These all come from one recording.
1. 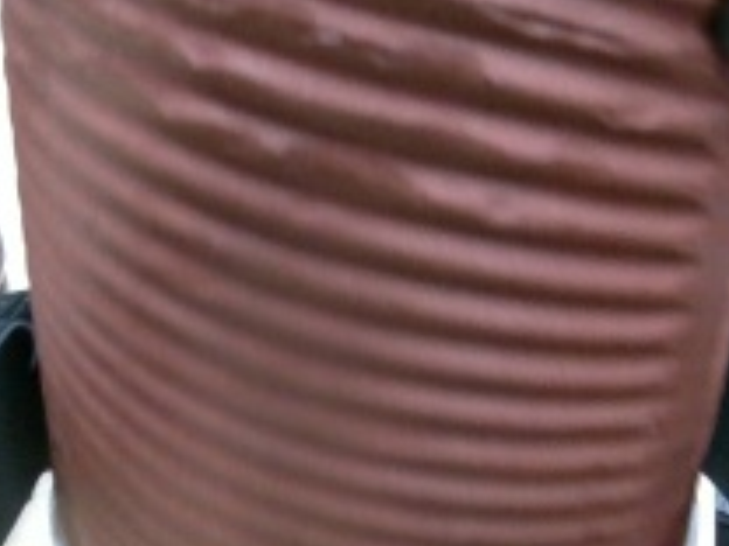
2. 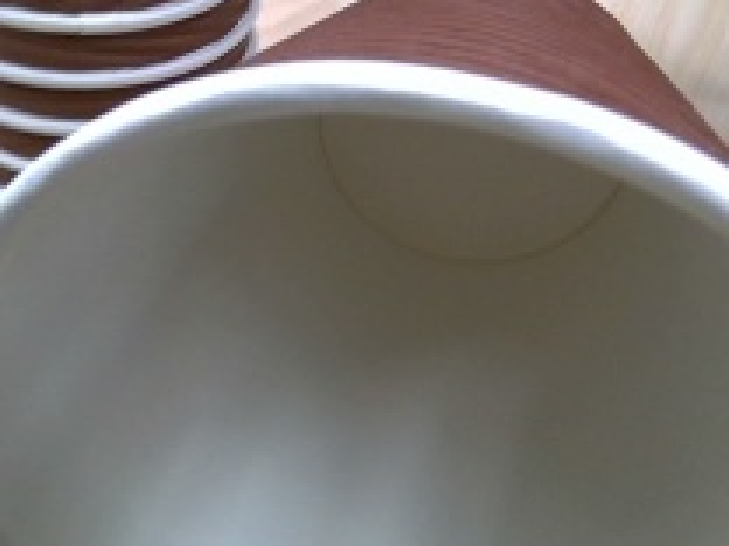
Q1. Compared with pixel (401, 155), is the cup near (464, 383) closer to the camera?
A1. yes

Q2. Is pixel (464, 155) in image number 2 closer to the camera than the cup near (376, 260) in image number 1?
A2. no

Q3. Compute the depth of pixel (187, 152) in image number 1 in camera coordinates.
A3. 50 mm

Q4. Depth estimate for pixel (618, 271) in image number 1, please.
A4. 53 mm

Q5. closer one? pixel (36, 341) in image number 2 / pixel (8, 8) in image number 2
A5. pixel (36, 341) in image number 2

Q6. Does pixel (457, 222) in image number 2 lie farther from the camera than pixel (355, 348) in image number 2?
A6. yes

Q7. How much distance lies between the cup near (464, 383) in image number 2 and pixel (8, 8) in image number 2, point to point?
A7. 118 mm

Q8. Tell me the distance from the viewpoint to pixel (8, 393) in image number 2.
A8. 67 mm

